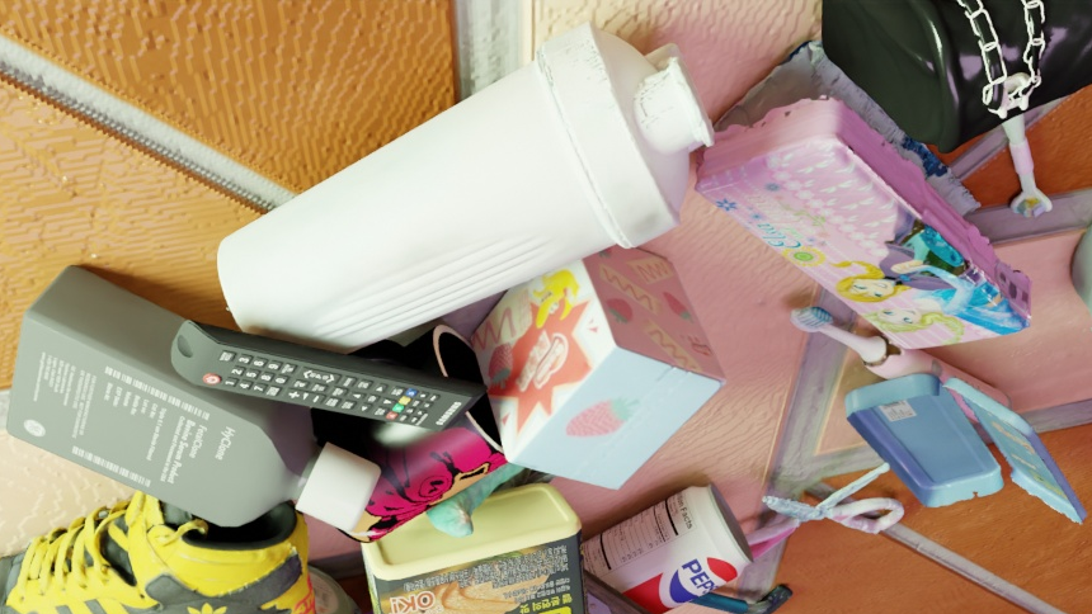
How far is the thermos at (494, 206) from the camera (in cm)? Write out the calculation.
Edge pixels: (232, 318), (694, 87)
Actual size parallel to the image plane ~ 23.0 cm
Size in pixels = sqrt((694 - 232)**2 + (318 - 87)**2) = 517 px
Focal length ~ 1170 px
Depth = focal length * actual size / size in pixels = 1170 * 23.0 / 517 = 52.1 cm
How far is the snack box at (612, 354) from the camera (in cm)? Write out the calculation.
Edge pixels: (495, 419), (705, 332)
Actual size parallel to the image plane ~ 11.9 cm
Size in pixels = sqrt((705 - 495)**2 + (419 - 332)**2) = 227 px
Depth = focal length * actual size / size in pixels = 1170 * 11.9 / 227 = 61.3 cm
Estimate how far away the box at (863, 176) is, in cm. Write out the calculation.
Edge pixels: (752, 87), (1008, 334)
Actual size parallel to the image plane ~ 18.8 cm
Size in pixels = sqrt((1008 - 752)**2 + (334 - 87)**2) = 356 px
Depth = focal length * actual size / size in pixels = 1170 * 18.8 / 356 = 61.8 cm
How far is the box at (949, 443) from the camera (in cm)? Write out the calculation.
Edge pixels: (849, 393), (1085, 517)
Actual size parallel to the image plane ~ 18.0 cm
Size in pixels = sqrt((1085 - 849)**2 + (517 - 393)**2) = 267 px
Depth = focal length * actual size / size in pixels = 1170 * 18.0 / 267 = 78.9 cm
